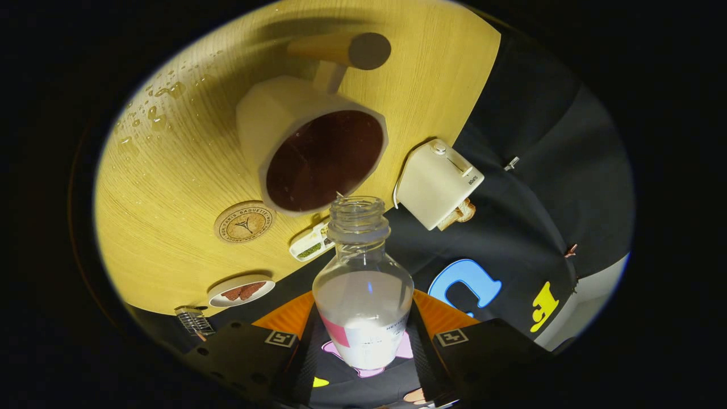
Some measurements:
Quick one: depth of pixel <333, 313>? (Unit: millimetres) Reply in plain English.
Answer: It's about 90 millimeters away.
Is the round cork coaster near <245, 222> more in the foreground than the white toaster near <439, 182>? Reply YES or NO.
Answer: YES
Between the white toaster near <439, 182> and the round cork coaster near <245, 222>, how far is it? (Unit: millimetres) Reply in plain English.
Answer: 366 millimeters or so.
What's the spatial distance between pixel <359, 108> and pixel <267, 246>? (Unit: millimetres) Reply in plain English.
Answer: About 335 millimeters apart.
camera to pixel <351, 338> distance pls
(Unit: millimetres) Reply in plain English.
Answer: Somewhere near 91 millimeters.
